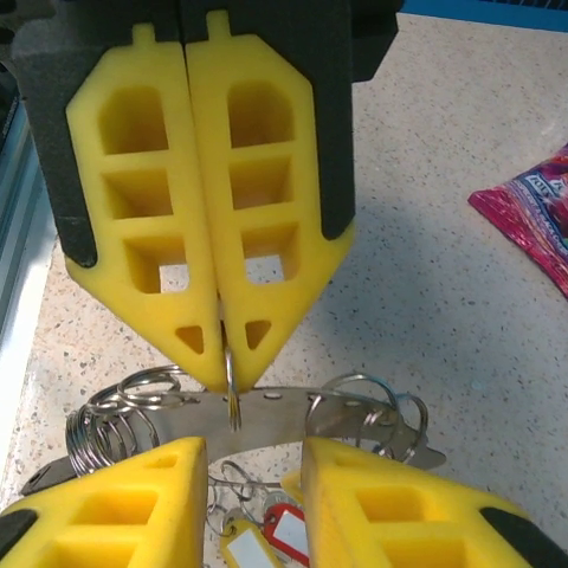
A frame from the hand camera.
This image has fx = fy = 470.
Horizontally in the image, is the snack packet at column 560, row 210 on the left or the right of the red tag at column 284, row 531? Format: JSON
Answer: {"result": "right"}
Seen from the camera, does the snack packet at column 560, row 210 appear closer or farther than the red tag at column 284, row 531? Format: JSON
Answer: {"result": "farther"}
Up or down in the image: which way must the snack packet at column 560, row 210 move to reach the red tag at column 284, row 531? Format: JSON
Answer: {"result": "down"}
